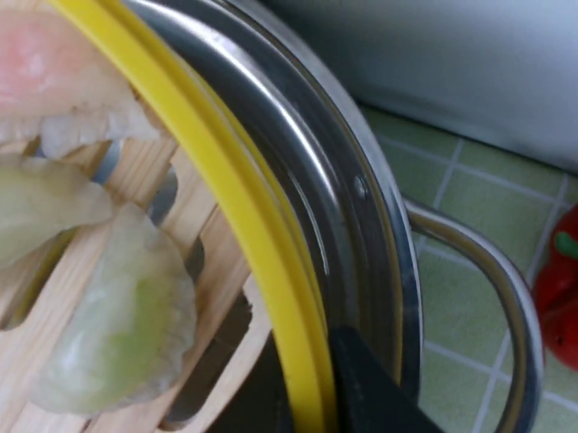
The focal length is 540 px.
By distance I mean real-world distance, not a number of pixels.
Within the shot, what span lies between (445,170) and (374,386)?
0.167 meters

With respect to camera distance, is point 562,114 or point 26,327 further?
point 562,114

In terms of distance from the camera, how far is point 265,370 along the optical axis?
9.4cm

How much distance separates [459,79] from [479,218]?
0.198 ft

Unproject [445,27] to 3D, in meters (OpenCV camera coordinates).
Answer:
(0.050, -0.061, 0.177)

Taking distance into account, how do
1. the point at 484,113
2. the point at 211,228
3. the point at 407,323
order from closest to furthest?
the point at 211,228 → the point at 407,323 → the point at 484,113

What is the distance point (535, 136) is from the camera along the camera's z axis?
0.759 feet

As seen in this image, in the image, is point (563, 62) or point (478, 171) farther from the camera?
point (478, 171)

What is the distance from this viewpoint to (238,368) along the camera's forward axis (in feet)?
0.407

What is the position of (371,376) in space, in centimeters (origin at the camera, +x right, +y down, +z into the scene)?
(1.4, 2.7, 9.1)

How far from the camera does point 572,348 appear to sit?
0.204m

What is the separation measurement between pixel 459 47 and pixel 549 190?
0.083 m

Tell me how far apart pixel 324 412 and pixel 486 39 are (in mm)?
141

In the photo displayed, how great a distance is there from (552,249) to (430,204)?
0.052 metres

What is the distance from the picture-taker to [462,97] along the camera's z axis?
22.3 centimetres

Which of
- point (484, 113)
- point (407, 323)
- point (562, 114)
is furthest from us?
point (484, 113)

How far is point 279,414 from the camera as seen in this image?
8.1 cm

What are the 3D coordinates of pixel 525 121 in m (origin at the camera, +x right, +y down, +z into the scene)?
(0.097, -0.039, 0.224)

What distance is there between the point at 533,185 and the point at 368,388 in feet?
0.578

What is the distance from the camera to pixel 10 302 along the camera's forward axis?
119 mm

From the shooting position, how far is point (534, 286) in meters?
0.226

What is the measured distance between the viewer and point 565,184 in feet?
0.756

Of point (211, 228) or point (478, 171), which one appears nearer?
point (211, 228)
